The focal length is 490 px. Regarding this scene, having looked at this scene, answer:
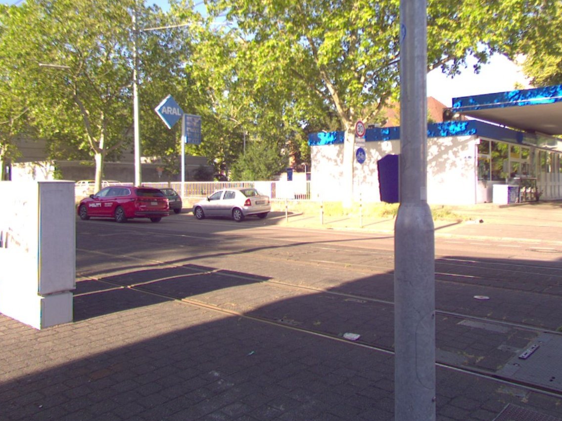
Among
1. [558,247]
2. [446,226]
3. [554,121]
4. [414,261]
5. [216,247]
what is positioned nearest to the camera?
[414,261]

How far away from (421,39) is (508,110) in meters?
23.7

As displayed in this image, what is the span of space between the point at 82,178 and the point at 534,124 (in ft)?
127

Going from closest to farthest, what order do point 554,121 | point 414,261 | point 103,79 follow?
1. point 414,261
2. point 554,121
3. point 103,79

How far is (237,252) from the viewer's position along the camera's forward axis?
10005 mm

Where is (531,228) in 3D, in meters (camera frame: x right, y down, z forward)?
(8.02, 0.54, 15.84)

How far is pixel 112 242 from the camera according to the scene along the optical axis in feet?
39.9

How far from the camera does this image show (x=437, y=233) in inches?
615

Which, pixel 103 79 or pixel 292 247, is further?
pixel 103 79

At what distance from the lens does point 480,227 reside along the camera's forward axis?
646 inches

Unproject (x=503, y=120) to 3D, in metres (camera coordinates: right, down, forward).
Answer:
(11.98, -4.72, 26.25)

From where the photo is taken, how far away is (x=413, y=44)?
1.86m

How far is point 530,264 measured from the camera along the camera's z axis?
8262 mm

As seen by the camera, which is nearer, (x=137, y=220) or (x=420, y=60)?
(x=420, y=60)

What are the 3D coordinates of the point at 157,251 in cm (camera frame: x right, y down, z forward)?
(-251, 80, 1012)

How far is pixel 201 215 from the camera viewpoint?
23.0 m

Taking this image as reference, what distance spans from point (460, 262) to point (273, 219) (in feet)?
45.8

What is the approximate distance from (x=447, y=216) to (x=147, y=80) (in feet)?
91.7

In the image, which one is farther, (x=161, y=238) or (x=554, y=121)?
(x=554, y=121)

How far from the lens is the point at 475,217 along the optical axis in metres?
18.6

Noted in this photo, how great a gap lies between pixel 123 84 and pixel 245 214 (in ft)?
54.9

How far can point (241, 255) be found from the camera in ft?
31.2

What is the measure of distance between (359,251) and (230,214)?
12.1m
